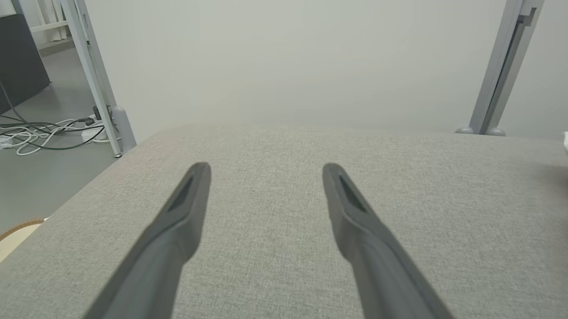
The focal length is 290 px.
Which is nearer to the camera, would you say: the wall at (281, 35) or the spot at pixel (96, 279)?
Pretty sure it's the spot at pixel (96, 279).
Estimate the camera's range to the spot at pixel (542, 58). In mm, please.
Roughly 590 mm.
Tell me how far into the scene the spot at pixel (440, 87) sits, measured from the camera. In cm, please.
65.9 cm or so.
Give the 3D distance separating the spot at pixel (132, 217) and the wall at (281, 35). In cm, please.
Close to 53.0 cm.
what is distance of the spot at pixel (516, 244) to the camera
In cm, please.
Looks like 24.3 cm.
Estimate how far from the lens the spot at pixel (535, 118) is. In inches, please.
About 25.8 in.
